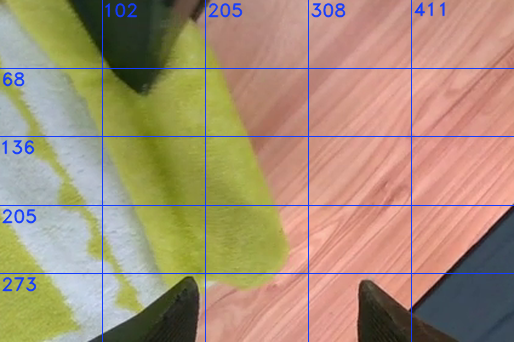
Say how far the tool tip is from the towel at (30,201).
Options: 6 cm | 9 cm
9 cm
